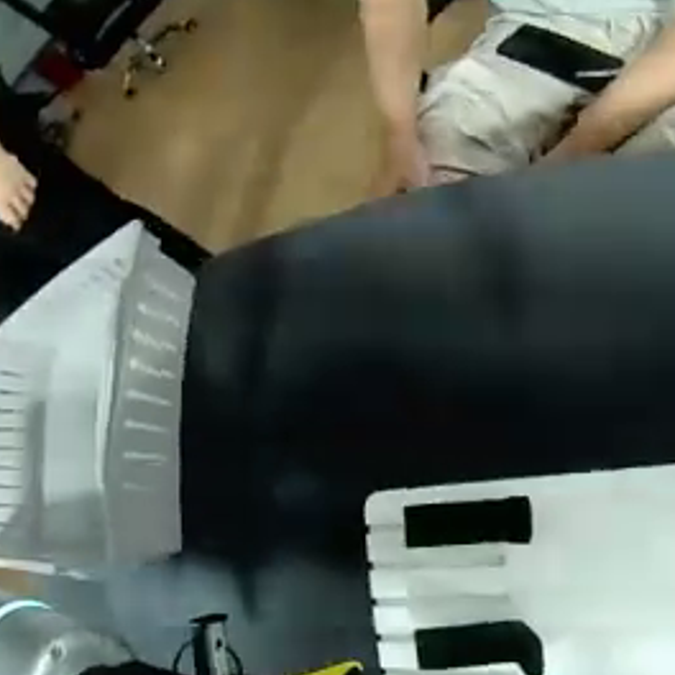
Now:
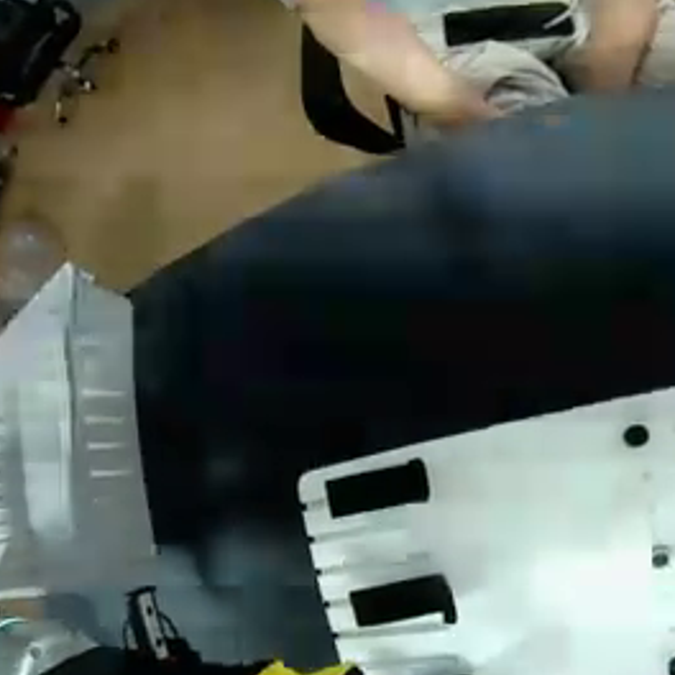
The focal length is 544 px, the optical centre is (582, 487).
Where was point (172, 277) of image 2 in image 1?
[243, 260]
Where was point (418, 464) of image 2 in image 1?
[522, 501]
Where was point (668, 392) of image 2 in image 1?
out of view
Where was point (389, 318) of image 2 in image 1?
[493, 341]
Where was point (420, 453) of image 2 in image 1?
[526, 490]
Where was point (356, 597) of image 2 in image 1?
[423, 636]
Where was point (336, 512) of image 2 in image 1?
[412, 541]
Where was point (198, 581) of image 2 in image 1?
[236, 596]
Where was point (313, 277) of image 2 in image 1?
[408, 284]
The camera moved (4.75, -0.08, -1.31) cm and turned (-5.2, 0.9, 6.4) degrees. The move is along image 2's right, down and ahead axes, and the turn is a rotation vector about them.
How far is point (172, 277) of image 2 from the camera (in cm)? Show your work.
Match in image 1: (243, 260)
Lens distortion: too large to triangulate
Depth ≈ 30.8 cm
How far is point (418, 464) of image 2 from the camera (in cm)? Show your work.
Match in image 1: (522, 501)
Lens distortion: small
Corrected for the turn = (522, 501) rotated by (5.2, -0.9, -6.4) degrees = (512, 459)
Disparity in x = 512 − 418 = 94 px
Pixels from centre = 512 − 582 = -70 px
Depth = (focal length × move right − pixels from centre × move ahead) ÷ disparity = (544 × 4.75 − (-70) × (-1.31)) ÷ 94 = (2584 − 91.7) ÷ 94 = 2492.3 ÷ 94 = 26.5 cm
